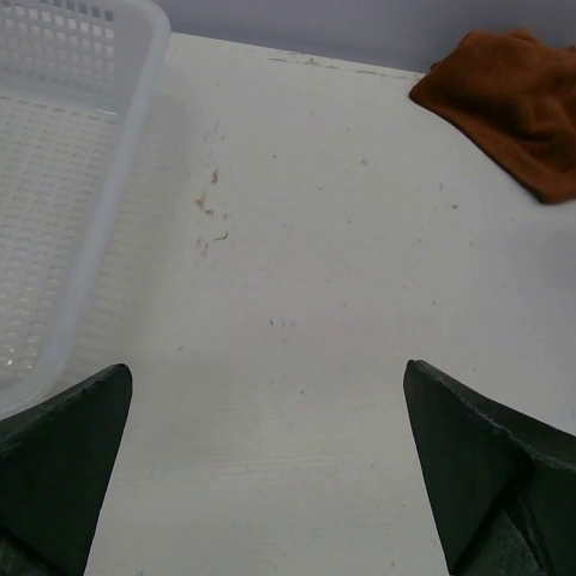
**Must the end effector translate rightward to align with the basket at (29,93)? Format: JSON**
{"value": false}

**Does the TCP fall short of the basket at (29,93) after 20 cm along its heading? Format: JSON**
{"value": true}

